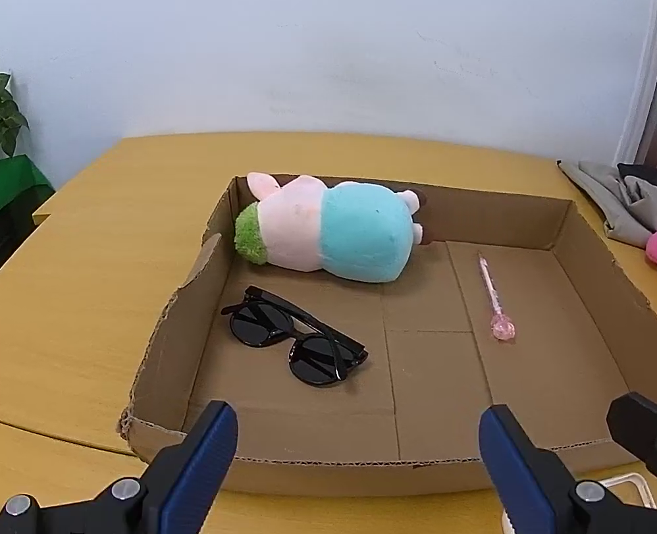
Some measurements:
1. What's the camera's distance to the point at <143, 176> (centimeters)? Just the number.
70.5
2. What's the z-distance of the point at <622, 372> from the camera (centimeters)? Just the number.
33.9
3. Identify the one closer to the camera: the point at <586, 446> or the point at <363, 257>.
point at <586, 446>
4. please estimate depth for the point at <445, 87>
Measure in centimeters. Just the number.
84.9
5. Camera distance of the point at <418, 523> (centimeters)? Just the number.
23.7
6. what is distance of the point at <119, 438> to the camera
Measure in centimeters. Just the number.
28.0
